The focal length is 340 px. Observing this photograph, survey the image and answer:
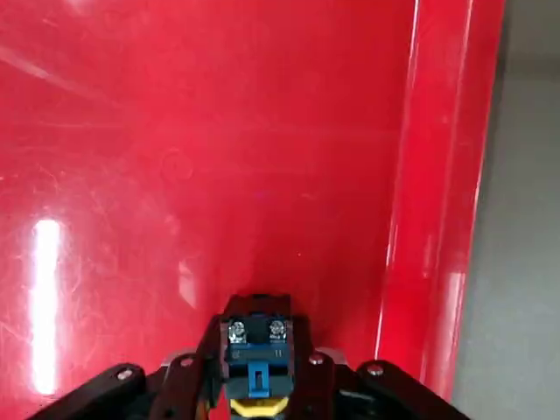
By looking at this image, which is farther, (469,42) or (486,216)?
(486,216)

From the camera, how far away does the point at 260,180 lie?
16.4 cm

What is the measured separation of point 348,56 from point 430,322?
12.6 cm

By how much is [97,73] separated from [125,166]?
0.148 ft

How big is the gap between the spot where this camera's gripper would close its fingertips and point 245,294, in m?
0.020

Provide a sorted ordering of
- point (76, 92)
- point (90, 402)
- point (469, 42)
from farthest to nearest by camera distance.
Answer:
1. point (76, 92)
2. point (469, 42)
3. point (90, 402)

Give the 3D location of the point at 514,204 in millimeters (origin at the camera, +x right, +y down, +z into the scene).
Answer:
(118, -4, 171)

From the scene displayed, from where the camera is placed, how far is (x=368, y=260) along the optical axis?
0.547 feet

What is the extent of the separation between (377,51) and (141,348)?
0.609ft

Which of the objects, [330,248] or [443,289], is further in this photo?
[330,248]

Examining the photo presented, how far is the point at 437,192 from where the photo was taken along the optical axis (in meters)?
0.142

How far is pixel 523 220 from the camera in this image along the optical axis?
17.2 cm

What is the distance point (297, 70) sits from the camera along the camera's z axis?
16.0 cm

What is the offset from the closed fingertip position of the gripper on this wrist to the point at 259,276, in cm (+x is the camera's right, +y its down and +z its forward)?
(-0.2, -2.2, 1.1)

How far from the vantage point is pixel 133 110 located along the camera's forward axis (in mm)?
160

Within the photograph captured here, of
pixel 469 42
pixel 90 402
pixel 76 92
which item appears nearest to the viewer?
pixel 90 402

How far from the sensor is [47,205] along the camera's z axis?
16.3cm

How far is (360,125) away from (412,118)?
0.024 m

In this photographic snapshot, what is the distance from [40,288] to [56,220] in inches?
1.38

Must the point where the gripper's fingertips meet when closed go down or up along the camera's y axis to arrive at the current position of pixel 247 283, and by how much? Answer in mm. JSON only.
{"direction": "up", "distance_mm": 19}

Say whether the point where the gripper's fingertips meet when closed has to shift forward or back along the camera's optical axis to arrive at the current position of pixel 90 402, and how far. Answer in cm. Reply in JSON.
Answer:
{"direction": "back", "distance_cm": 6.5}

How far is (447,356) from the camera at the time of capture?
0.144m

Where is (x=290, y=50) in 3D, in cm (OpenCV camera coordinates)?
(0.5, -7.6, 15.9)

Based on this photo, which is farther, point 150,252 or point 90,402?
point 150,252

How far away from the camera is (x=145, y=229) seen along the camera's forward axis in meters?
0.164

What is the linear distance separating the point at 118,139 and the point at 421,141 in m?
0.141

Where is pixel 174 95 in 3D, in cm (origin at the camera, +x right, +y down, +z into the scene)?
(-5.1, -5.5, 16.0)
